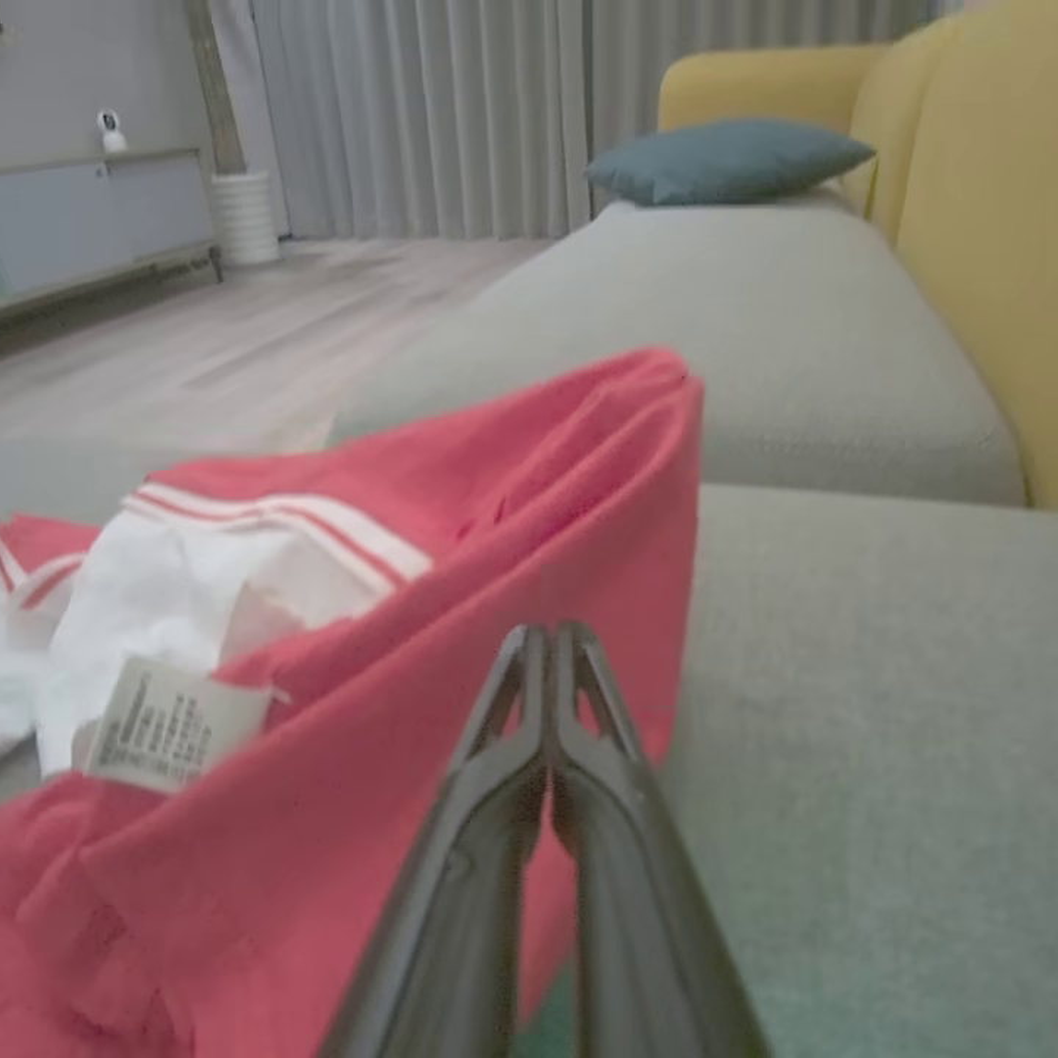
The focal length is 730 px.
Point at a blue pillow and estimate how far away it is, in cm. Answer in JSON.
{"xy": [747, 159], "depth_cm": 142.4}
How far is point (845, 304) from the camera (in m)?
0.724
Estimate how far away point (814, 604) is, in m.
0.258
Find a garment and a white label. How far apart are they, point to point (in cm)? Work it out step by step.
Garment: pixel (125, 920), depth ≈ 13.9 cm
White label: pixel (178, 722), depth ≈ 14.3 cm
Gap in the image plane ≈ 3.9 cm
Depth gap = 14.3 - 13.9 = 0.4 cm
Distance = √(gap in the image plane² + depth gap²) = √(3.9² + 0.4²) = 3.9 cm
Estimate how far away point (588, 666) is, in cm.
9.5
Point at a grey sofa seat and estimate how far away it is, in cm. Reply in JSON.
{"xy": [851, 409], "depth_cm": 52.0}
